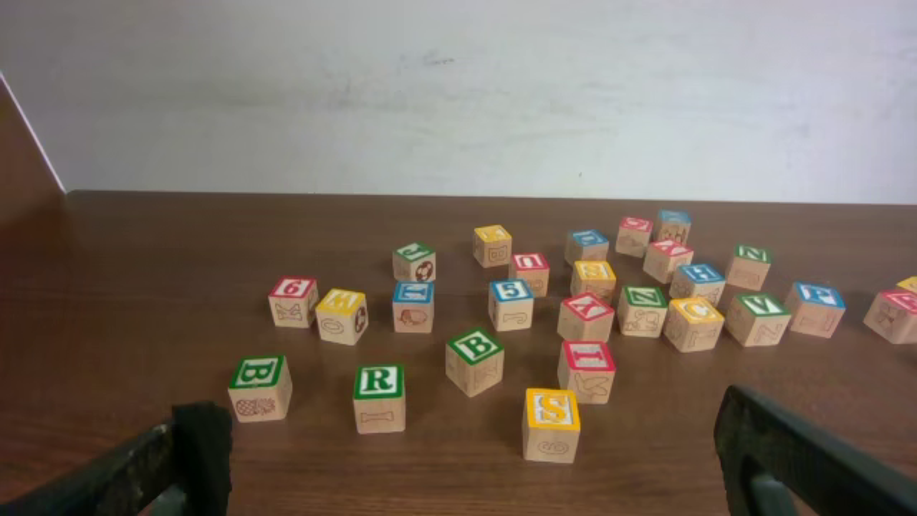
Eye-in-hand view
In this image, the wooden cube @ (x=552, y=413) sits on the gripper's right.
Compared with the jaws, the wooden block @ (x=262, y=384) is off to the left.
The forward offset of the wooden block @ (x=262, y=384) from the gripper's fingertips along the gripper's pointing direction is fifteen centimetres.
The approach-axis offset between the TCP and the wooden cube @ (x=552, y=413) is thirteen centimetres.
